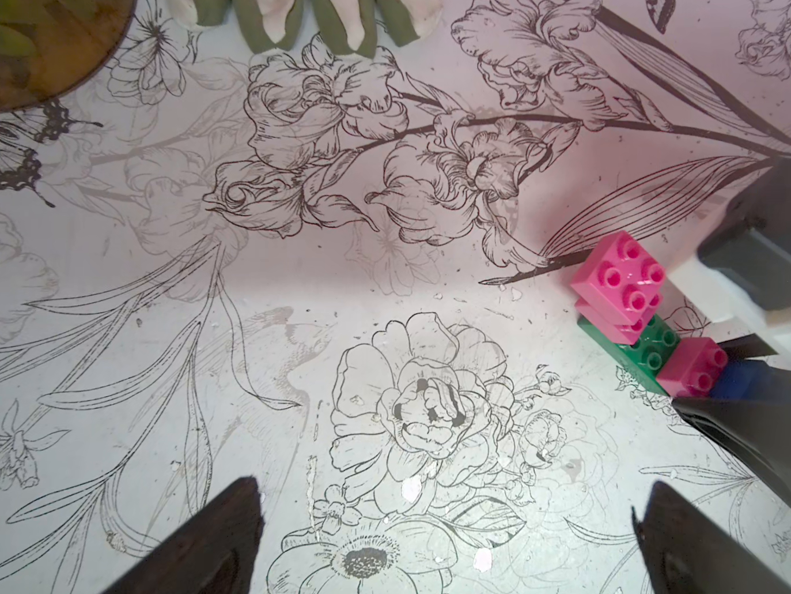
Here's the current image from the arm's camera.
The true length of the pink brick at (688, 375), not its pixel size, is 35 millimetres.
